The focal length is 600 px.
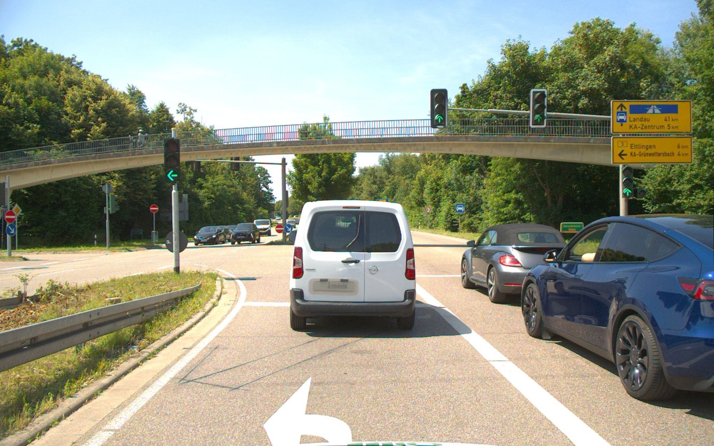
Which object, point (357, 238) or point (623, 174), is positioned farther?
point (623, 174)

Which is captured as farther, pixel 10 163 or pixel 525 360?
pixel 10 163

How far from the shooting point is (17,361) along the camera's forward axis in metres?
4.87

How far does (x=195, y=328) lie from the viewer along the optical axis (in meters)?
8.57

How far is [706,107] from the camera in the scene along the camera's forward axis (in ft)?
83.0

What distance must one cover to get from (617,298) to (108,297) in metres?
8.34

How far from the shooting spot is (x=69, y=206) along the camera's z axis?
50.9 metres

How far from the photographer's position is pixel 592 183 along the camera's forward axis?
48.7 meters

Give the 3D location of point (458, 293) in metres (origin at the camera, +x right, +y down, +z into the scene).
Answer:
(2.07, 1.54, 12.99)

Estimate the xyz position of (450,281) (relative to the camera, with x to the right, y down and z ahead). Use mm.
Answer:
(2228, 1516, 15300)

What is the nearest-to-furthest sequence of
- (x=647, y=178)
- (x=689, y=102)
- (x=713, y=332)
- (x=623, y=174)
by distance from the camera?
1. (x=713, y=332)
2. (x=689, y=102)
3. (x=647, y=178)
4. (x=623, y=174)

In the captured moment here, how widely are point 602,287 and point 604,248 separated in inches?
17.4

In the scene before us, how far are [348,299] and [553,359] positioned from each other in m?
2.66

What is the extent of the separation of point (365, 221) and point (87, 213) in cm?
5092

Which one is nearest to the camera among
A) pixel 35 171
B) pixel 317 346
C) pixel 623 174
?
pixel 317 346

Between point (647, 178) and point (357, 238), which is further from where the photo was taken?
point (647, 178)

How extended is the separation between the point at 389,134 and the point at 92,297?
29597mm

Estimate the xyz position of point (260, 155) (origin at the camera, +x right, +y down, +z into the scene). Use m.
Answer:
(-6.83, -4.10, 40.11)

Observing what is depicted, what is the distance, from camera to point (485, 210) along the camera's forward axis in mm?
53810

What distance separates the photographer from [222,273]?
17808 mm

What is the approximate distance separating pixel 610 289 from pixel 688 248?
1019 mm

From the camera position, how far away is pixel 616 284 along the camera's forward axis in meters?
5.89

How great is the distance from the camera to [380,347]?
7.51 meters
